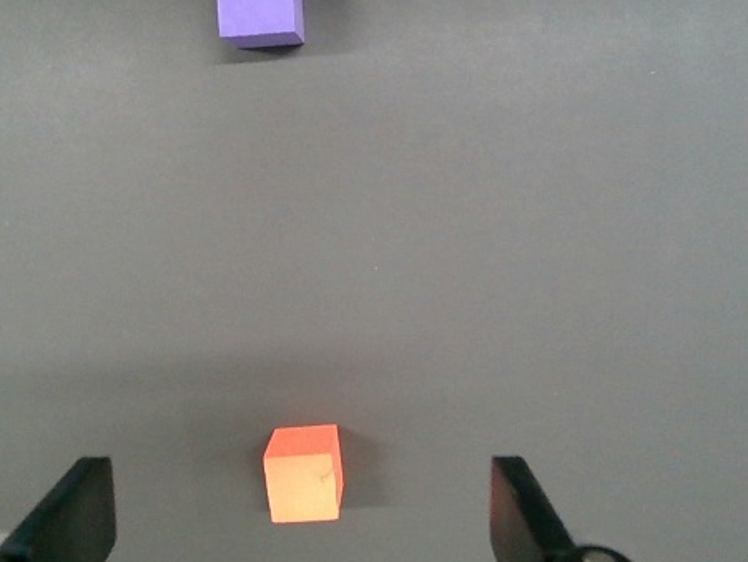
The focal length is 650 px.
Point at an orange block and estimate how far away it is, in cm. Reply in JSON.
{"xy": [303, 458], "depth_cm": 56.3}
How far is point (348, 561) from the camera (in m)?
0.638
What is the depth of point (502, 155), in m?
0.564
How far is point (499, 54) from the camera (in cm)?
55.1
